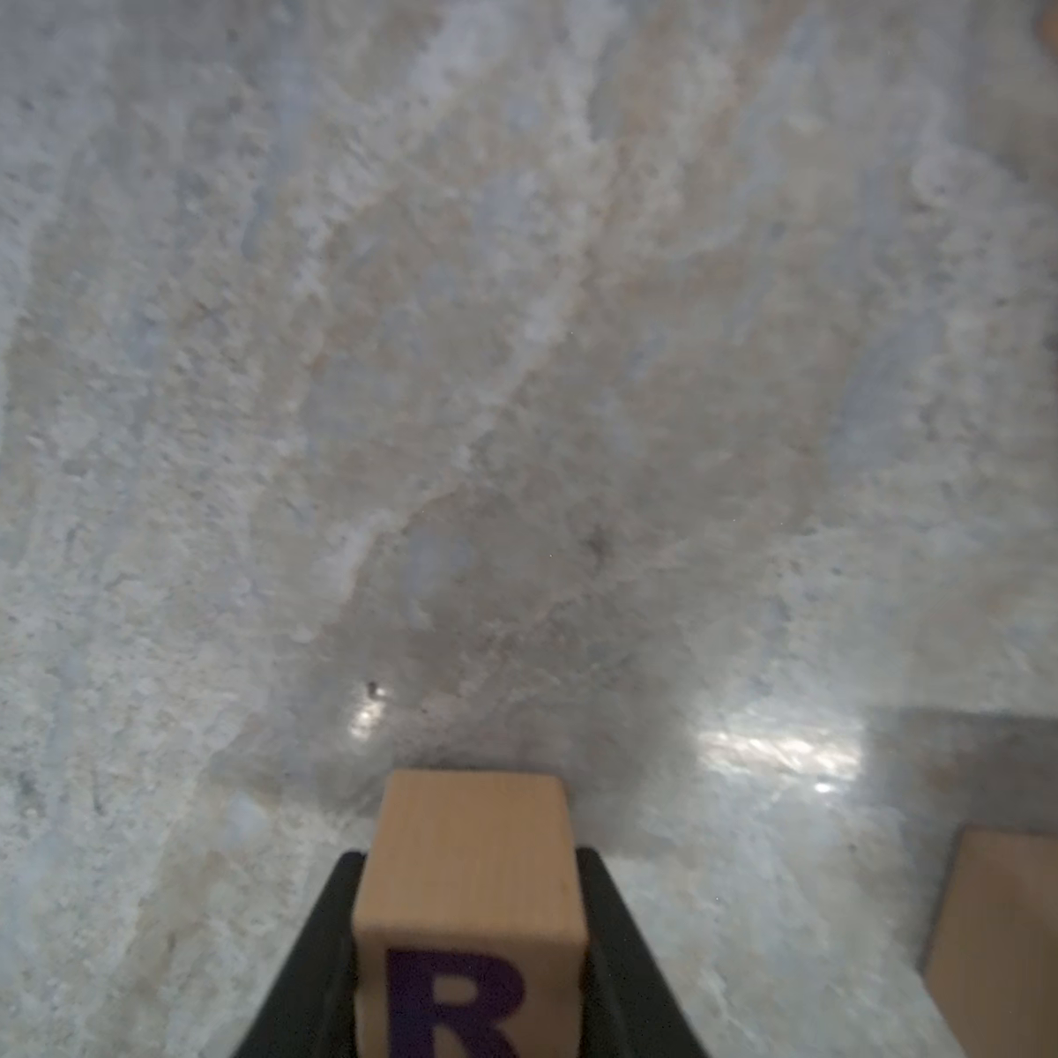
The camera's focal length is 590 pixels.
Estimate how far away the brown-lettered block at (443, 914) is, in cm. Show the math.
Actual span ~ 2.8 cm
Edges: (353, 914), (584, 914)
Span in the image = 584 - 353 = 231 px
Distance = focal length * actual span / span in the image = 590 * 2.8 / 231 = 7.2 cm
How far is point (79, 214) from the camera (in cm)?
8.8
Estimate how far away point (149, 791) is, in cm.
11.3
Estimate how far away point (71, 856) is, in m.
0.121
